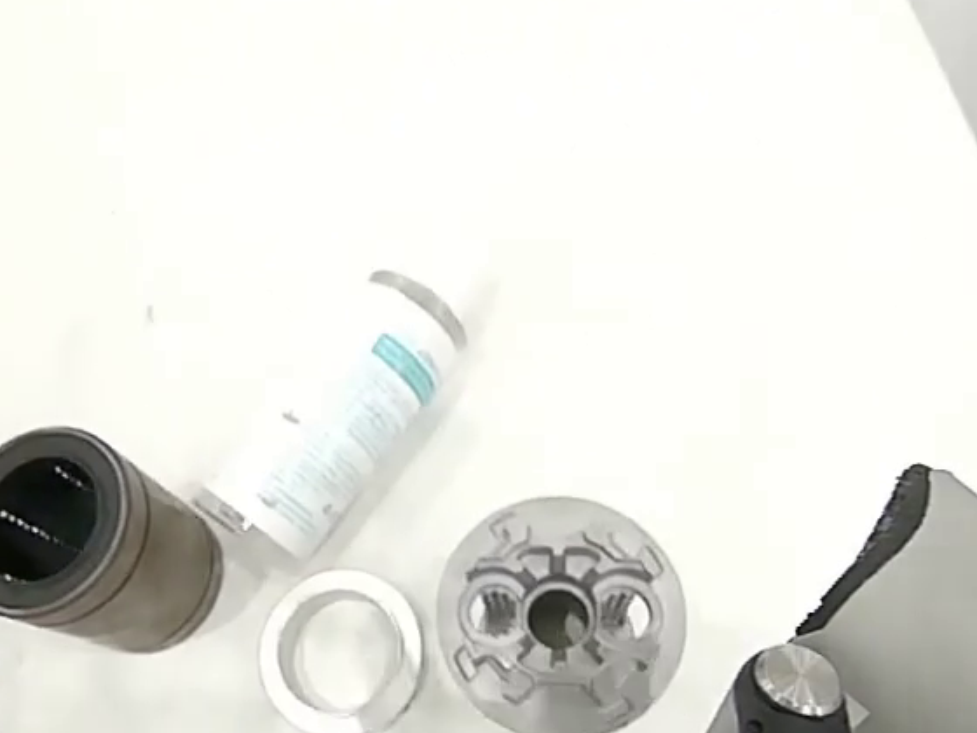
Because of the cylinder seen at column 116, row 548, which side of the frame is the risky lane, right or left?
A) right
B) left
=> B)
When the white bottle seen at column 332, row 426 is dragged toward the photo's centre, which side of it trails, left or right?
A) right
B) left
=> B)
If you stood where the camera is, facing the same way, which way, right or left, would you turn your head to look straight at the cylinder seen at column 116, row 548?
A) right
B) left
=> B)
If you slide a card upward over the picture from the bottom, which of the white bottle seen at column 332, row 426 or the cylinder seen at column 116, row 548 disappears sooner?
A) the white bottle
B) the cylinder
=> B)
